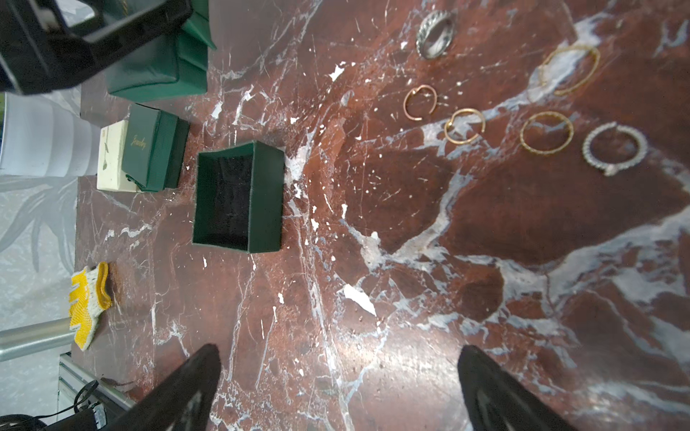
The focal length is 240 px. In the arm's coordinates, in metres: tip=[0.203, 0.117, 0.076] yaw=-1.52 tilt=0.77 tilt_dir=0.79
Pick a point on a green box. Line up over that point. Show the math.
Green box: pixel (238, 217)
Spot straight below the gripper: (398, 310)
Offset right in the image ≈ -0.139 m
Offset up in the image ≈ 0.058 m
Image right, in the arm's axes = (cos(yaw), sin(yaw)) = (cos(-1.52), sin(-1.52)) = (0.051, -0.999)
Image up, in the arm's axes = (-sin(yaw), cos(yaw)) = (0.999, 0.051)
Move = offset right × image right + offset up × image up = -0.139 × (0.051, -0.999) + 0.058 × (0.999, 0.051) = (0.051, 0.142) m
Goal = tip + move = (0.203, 0.117) + (0.051, 0.142) = (0.254, 0.259) m
Distance to move = √(0.051² + 0.142²) = 0.151 m
Lined up before moving (within 0.02 m)? 0.151 ≥ 0.02, so no
